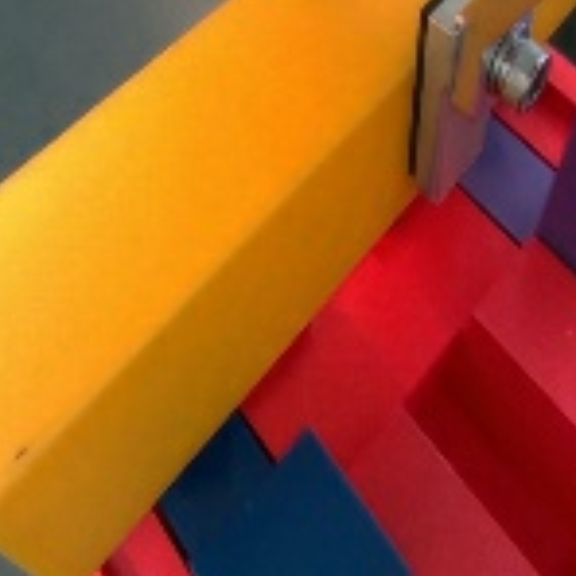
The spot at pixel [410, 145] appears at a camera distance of 12.8 centimetres.
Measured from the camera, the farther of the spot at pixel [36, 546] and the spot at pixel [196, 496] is the spot at pixel [196, 496].
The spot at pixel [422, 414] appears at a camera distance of 22.8 centimetres.
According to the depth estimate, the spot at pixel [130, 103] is 10.9 centimetres from the camera.
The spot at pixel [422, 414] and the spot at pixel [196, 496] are 8.8 centimetres apart.
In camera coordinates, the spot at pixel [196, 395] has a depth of 11.0 centimetres.
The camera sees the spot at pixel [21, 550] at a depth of 9.4 centimetres.
